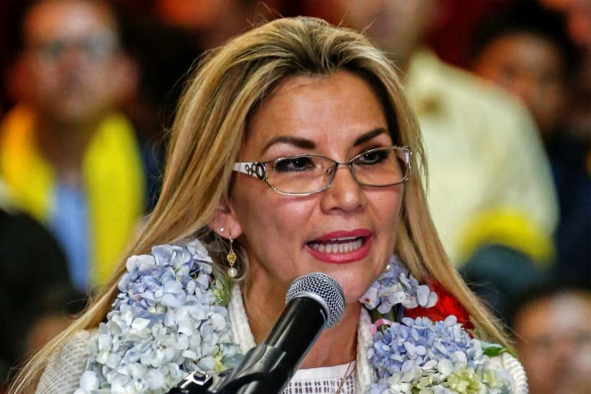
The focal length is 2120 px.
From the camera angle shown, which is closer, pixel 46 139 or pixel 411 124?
pixel 411 124

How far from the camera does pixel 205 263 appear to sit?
5.52 meters

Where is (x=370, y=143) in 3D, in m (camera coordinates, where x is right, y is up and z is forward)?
(0.19, 0.14, 5.37)

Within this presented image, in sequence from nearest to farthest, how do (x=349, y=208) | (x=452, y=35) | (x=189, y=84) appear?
(x=349, y=208), (x=189, y=84), (x=452, y=35)

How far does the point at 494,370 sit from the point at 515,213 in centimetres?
438

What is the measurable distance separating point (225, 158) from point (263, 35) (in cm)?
35

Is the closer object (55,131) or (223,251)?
(223,251)

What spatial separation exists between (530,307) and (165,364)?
4.36m

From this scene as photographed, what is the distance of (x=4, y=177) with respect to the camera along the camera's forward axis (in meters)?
9.43

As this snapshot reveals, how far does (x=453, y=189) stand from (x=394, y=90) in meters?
3.74

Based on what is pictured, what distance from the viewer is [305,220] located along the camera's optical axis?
5180 mm

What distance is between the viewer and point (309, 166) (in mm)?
5262

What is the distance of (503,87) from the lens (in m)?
10.1

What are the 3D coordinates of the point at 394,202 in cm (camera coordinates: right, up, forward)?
(25, -1, 535)

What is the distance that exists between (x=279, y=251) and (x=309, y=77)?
499 mm

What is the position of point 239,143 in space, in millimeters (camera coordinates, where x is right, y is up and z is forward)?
(-145, 138, 5500)

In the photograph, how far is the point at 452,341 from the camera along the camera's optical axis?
213 inches

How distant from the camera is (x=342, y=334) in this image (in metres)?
5.68

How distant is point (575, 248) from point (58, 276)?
95.5 inches

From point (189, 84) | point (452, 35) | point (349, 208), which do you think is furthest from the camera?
point (452, 35)

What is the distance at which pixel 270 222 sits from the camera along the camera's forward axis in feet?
17.5

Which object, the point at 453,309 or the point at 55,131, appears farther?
the point at 55,131

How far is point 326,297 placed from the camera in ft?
12.4
